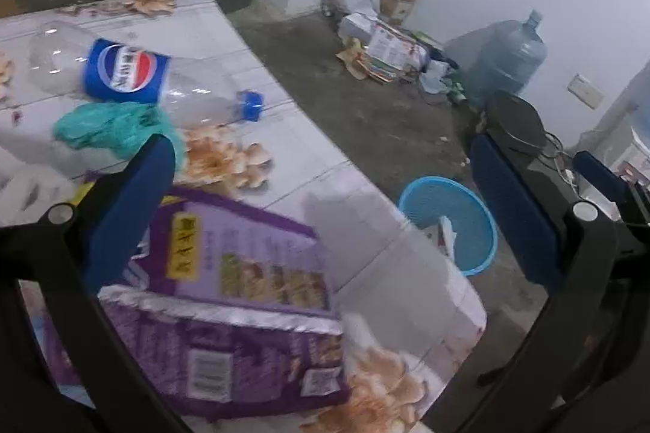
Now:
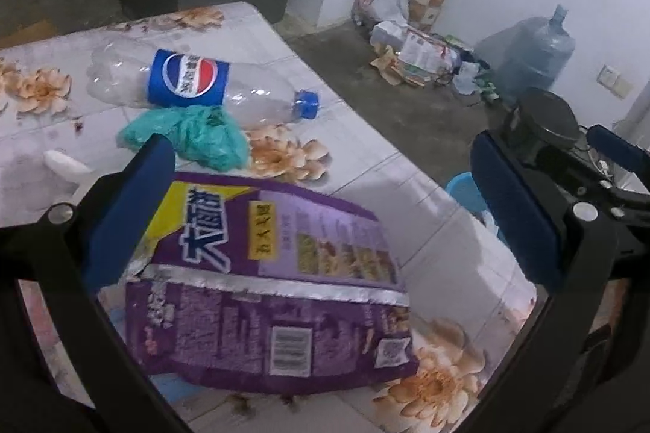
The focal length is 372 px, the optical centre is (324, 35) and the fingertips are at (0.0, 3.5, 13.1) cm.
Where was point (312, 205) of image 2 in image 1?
[242, 220]
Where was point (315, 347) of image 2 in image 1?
[236, 373]
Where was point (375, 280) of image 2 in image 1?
[305, 306]
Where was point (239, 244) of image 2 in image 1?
[158, 260]
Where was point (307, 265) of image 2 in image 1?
[230, 288]
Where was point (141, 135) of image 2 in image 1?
[71, 130]
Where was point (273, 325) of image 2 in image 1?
[191, 348]
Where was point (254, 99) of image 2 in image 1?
[195, 96]
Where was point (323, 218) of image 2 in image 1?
[253, 236]
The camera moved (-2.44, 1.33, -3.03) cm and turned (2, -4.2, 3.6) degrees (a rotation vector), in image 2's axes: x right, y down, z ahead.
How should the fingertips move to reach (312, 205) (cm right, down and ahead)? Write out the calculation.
Same point in image 1: (242, 220)
Lens distortion: too large to triangulate
Depth by eye: about 27.6 cm
Right of the camera: about -0.9 cm
Down from the camera: about 13.7 cm
Offset = (right, down, depth) - fingertips = (-0.9, 13.7, 27.6) - (0.0, 3.5, 13.1) = (-0.9, 10.2, 14.5) cm
Would closing now pinch that exact spot? no
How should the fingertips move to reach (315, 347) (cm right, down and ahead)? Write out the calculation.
Same point in image 1: (236, 373)
Lens distortion: too large to triangulate
Depth by eye: about 17.5 cm
Right of the camera: about -0.6 cm
Down from the camera: about 20.1 cm
Offset = (right, down, depth) - fingertips = (-0.6, 20.1, 17.5) - (0.0, 3.5, 13.1) = (-0.6, 16.6, 4.4) cm
Would closing now pinch that exact spot? no
